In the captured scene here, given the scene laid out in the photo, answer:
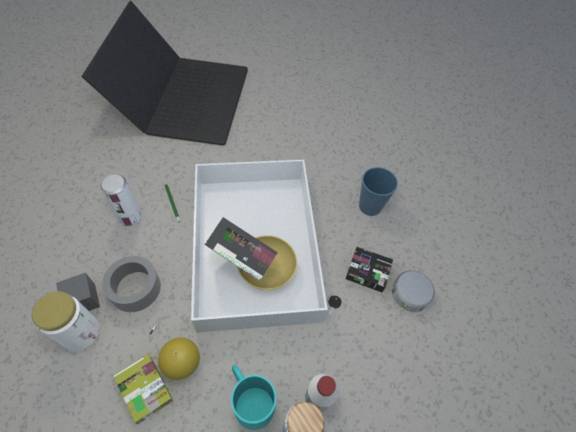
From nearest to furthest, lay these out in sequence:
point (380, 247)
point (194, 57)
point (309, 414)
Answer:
point (309, 414) < point (380, 247) < point (194, 57)

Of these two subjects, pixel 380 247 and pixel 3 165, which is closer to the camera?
pixel 380 247

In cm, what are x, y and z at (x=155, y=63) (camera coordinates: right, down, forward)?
(-38.1, -44.1, 118.7)

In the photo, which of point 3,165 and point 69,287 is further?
point 3,165

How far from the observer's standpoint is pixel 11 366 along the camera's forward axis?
783 millimetres

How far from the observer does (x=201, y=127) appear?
3.695 feet

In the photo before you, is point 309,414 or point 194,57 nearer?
point 309,414

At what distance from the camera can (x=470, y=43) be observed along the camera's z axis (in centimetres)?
142.2

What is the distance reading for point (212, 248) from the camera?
801 mm

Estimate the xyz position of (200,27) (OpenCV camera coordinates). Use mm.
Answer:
(-296, -640, 1395)

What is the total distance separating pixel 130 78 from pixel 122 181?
377mm

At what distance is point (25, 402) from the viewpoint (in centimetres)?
75.0

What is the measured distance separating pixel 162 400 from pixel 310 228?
0.452m

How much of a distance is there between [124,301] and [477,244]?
31.43 inches

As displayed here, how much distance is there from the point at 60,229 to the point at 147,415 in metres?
0.476

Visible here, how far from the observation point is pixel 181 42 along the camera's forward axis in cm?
134.5

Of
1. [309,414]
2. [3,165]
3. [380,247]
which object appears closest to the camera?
[309,414]

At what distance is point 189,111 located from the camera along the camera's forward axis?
115.7 centimetres

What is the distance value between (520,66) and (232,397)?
4.460ft

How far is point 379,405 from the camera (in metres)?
0.778

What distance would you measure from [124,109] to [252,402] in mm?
772

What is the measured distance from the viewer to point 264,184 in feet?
3.422

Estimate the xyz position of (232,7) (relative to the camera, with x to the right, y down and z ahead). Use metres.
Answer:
(-0.196, -0.743, 1.467)
